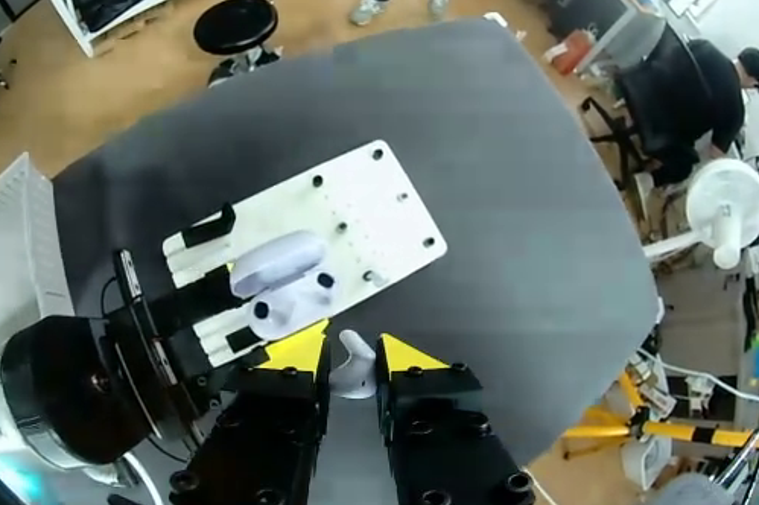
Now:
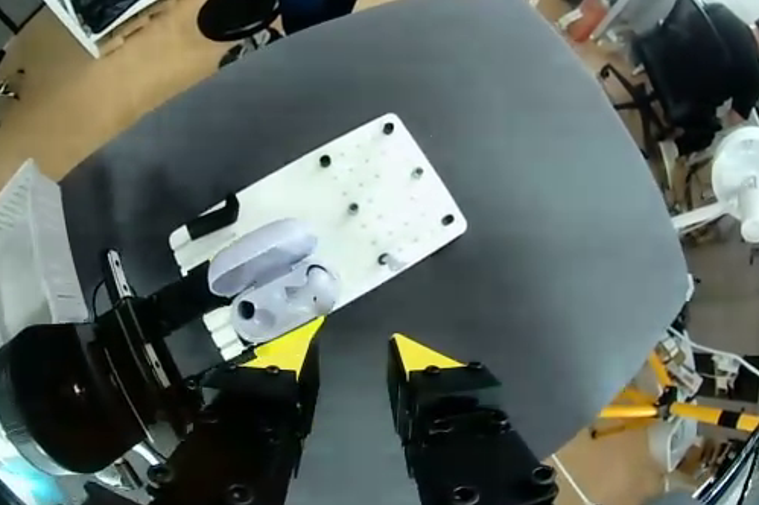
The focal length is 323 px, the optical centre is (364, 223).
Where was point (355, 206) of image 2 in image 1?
[343, 225]
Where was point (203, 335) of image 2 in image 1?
[193, 340]
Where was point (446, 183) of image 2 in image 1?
[429, 208]
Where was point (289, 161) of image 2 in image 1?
[284, 179]
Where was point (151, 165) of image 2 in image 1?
[147, 171]
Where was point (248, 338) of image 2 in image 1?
[262, 336]
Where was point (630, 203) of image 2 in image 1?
[602, 231]
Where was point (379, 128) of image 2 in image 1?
[369, 153]
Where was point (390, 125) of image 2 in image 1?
[379, 151]
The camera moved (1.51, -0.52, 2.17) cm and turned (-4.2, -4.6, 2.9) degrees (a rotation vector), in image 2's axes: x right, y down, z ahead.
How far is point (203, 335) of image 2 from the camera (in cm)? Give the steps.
Match in image 1: (193, 340)
Lens distortion: too large to triangulate
Estimated depth: about 30.6 cm
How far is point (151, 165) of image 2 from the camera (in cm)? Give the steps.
Match in image 1: (147, 171)
Lens distortion: too large to triangulate
Estimated depth: about 34.1 cm
